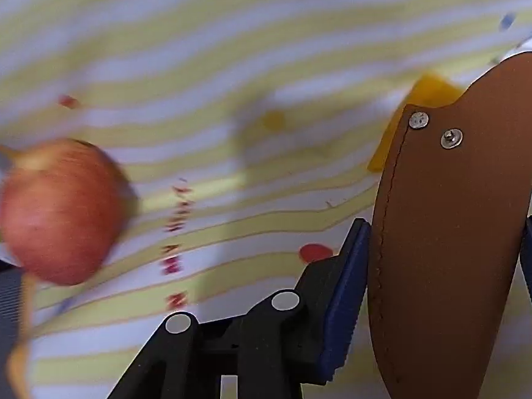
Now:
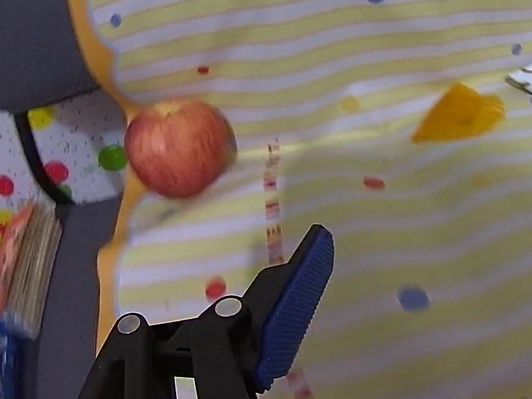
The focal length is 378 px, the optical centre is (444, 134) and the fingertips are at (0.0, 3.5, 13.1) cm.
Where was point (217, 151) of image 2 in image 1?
[110, 207]
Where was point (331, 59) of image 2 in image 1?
[236, 61]
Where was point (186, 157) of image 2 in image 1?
[70, 222]
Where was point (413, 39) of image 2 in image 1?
[359, 17]
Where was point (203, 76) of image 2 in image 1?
[70, 109]
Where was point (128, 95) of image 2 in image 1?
[3, 142]
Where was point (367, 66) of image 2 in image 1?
[293, 65]
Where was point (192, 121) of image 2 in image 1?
[69, 172]
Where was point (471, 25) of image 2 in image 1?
out of view
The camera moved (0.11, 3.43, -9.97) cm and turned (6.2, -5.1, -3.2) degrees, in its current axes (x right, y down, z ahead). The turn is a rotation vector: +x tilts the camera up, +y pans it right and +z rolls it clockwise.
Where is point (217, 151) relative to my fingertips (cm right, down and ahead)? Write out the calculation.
In image 1: (110, 207)
Lens distortion: too large to triangulate
Estimated depth ≈ 23.6 cm
Right of the camera ≈ -16.3 cm
Down from the camera ≈ 1.2 cm
From the fingertips = (right, down, depth) − fingertips = (-16.3, 1.2, 23.6) − (0.0, 3.5, 13.1) = (-16.3, -2.3, 10.5) cm
Between the fingers? no
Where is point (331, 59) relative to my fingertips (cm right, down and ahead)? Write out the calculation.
In image 1: (236, 61)
Lens distortion: too large to triangulate
Estimated depth ≈ 26.9 cm
Right of the camera ≈ -8.5 cm
Down from the camera ≈ -5.6 cm
From the fingertips = (right, down, depth) − fingertips = (-8.5, -5.6, 26.9) − (0.0, 3.5, 13.1) = (-8.5, -9.1, 13.8) cm
Between the fingers? no
